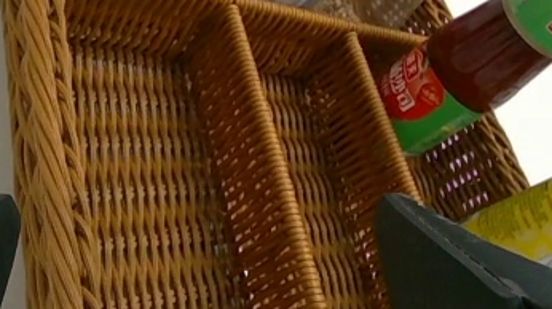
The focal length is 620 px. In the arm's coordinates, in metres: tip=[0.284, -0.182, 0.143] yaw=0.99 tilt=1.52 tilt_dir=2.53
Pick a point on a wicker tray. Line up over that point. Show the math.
Wicker tray: at (209, 158)
Spot straight below the gripper: (82, 304)
Gap right in the image ≈ 0.072 m
Gap up in the image ≈ 0.107 m
Image right, in the arm's axes = (cos(yaw), sin(yaw)) = (cos(0.99), sin(0.99)) = (0.549, 0.836)
Image up, in the arm's axes = (-sin(yaw), cos(yaw)) = (-0.836, 0.549)
Move = gap right × image right + gap up × image up = 0.072 × (0.549, 0.836) + 0.107 × (-0.836, 0.549) = (-0.050, 0.119) m
Target = tip + move = (0.284, -0.182) + (-0.050, 0.119) = (0.234, -0.063) m
Length of the move = √((-0.050)² + 0.119²) = 0.129 m
Lined up to begin with (within 0.02 m)? 0.129 ≥ 0.02, so no
